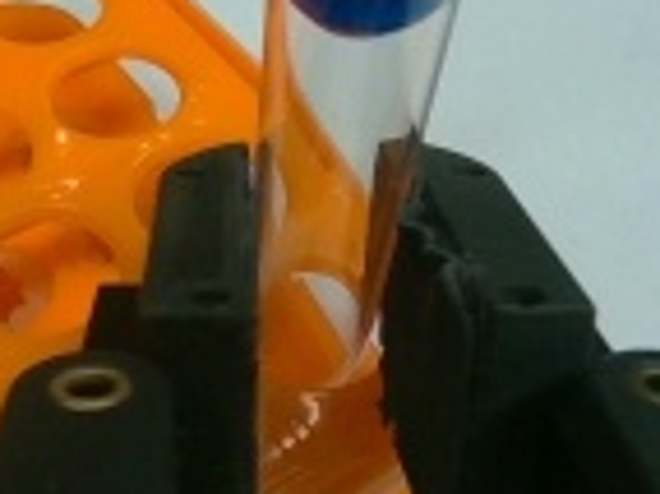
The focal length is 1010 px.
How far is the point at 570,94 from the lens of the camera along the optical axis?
0.720 feet

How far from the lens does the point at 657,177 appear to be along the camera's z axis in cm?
20.6

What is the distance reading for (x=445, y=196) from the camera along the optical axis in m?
0.092

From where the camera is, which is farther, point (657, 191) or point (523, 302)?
point (657, 191)

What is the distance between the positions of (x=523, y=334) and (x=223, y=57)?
3.17 inches

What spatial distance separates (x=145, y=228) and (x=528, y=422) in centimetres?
4.9

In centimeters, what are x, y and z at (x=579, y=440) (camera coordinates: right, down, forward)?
(1.7, 1.4, 7.4)

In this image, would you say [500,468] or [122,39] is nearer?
[500,468]

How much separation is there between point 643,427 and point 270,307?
0.033 metres

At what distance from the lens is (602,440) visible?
71 millimetres

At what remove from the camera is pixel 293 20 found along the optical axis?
0.064 metres

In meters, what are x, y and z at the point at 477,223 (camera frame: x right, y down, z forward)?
(0.012, -0.002, 0.088)

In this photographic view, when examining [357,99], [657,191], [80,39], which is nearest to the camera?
[357,99]

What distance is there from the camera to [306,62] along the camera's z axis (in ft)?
0.216

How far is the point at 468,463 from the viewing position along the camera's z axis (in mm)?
80

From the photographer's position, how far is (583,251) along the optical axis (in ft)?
0.627

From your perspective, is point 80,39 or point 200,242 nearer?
point 200,242

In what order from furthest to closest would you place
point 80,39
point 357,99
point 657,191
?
point 657,191 → point 80,39 → point 357,99

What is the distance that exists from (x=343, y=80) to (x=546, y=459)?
0.035 metres

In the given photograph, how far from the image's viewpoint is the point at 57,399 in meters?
0.069

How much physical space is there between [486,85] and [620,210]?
0.040 m

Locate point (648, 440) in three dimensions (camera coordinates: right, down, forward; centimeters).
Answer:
(2.0, 1.2, 6.8)

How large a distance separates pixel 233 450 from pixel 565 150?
144mm
